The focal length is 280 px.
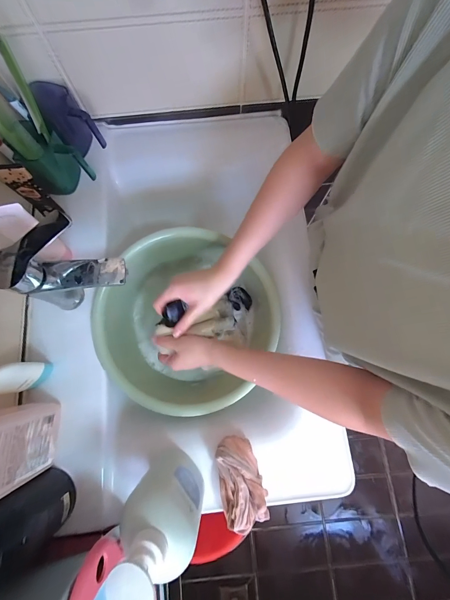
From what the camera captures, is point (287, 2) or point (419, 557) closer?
point (287, 2)

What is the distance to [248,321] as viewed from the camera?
56.5cm

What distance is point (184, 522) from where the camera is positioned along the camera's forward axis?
1.008 ft

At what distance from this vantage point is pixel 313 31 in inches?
16.76

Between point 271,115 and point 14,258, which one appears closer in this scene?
point 14,258

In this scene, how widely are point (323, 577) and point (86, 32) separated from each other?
1795 mm

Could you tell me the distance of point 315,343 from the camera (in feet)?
1.51

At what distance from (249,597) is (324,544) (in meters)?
0.37

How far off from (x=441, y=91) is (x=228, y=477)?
0.46 meters

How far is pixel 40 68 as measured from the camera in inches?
17.16

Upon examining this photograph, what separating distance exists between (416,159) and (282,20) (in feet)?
1.28

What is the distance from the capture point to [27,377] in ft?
1.29

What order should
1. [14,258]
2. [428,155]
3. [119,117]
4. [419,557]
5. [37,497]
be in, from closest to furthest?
[428,155] → [14,258] → [37,497] → [119,117] → [419,557]

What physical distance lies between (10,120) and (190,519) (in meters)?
0.61

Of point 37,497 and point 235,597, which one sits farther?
point 235,597

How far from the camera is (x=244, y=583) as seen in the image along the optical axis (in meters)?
1.15

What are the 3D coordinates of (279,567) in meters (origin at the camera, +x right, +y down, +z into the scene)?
(0.224, 1.102, 1.171)

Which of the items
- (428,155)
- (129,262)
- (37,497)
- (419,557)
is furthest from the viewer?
(419,557)

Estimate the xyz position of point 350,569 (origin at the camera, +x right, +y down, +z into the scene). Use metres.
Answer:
(0.505, 1.087, 1.146)

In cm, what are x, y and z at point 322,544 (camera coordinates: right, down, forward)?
(41.3, 103.9, 120.5)

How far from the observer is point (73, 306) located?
0.47 metres

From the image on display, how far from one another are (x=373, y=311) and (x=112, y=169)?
0.53 meters

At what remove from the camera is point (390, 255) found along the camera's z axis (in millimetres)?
236
